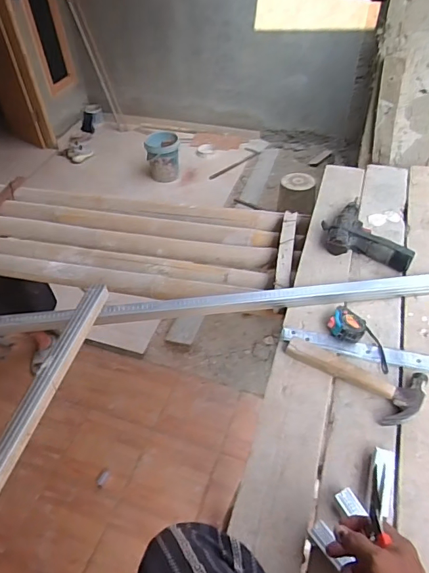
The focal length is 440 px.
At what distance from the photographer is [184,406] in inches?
96.09

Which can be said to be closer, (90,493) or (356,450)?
(356,450)

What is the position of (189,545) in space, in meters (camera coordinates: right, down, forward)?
(-0.034, 0.346, 0.596)

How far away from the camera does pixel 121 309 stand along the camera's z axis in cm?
94.3

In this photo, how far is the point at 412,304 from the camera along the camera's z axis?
93.7 cm

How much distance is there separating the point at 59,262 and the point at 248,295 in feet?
1.896

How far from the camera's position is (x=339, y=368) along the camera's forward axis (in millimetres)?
816

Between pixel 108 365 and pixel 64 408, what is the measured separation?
0.362 meters

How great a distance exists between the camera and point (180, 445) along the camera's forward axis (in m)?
2.281

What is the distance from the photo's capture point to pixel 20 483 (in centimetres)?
226.6

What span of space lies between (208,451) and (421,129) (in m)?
1.750

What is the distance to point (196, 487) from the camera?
2.119 m

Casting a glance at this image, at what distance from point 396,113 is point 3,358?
7.882 feet

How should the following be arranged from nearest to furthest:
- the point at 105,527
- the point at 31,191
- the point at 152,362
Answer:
the point at 31,191
the point at 105,527
the point at 152,362

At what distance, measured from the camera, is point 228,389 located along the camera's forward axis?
8.176ft

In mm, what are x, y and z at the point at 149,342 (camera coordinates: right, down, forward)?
(-411, 352, 2778)

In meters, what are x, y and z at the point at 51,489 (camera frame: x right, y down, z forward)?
(-0.841, 1.043, 2.280)

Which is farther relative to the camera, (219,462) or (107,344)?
(107,344)

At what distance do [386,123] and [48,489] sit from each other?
2.284 metres

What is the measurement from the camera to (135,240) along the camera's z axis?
1.264m

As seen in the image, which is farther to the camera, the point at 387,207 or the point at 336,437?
the point at 387,207

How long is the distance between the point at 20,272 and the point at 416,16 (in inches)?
50.06

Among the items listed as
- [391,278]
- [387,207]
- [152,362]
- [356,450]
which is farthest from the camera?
[152,362]
